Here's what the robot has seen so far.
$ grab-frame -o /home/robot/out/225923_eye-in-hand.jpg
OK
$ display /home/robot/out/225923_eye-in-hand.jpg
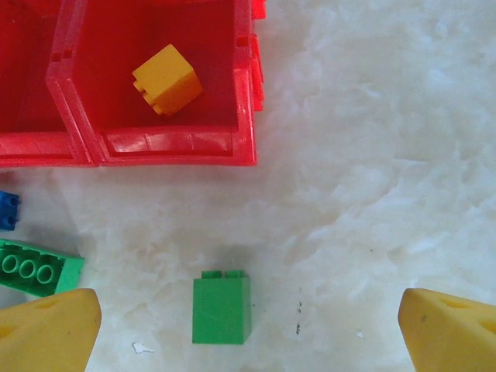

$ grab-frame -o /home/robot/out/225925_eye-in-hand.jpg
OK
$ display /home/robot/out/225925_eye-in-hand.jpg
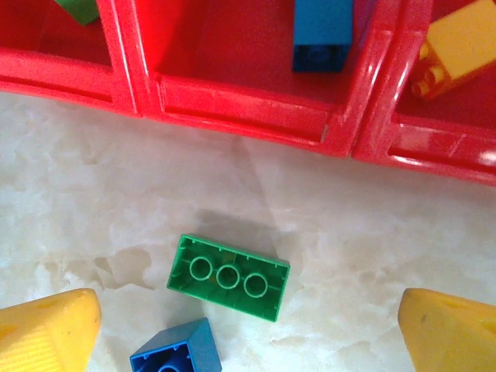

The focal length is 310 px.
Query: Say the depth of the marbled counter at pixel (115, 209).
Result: 20.5 cm
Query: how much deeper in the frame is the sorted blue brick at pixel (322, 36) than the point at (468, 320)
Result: 9.6 cm
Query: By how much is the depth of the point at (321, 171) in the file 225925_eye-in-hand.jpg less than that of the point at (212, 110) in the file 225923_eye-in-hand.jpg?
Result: 6.0 cm
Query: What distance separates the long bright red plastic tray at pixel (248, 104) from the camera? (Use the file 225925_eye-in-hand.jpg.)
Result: 16.1 cm
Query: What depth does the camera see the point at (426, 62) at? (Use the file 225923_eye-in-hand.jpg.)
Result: 23.6 cm
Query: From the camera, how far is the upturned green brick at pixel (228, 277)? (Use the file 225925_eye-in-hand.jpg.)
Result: 17.4 cm
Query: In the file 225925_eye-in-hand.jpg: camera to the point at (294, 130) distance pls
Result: 16.3 cm
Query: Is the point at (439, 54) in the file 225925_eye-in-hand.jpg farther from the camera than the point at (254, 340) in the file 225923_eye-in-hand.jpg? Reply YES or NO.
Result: NO
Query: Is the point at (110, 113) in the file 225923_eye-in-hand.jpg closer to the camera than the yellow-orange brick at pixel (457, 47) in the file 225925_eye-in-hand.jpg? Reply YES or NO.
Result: NO
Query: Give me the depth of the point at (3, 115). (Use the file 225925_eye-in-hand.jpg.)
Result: 22.4 cm
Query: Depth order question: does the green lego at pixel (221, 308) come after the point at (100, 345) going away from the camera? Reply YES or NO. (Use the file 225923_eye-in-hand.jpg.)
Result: NO
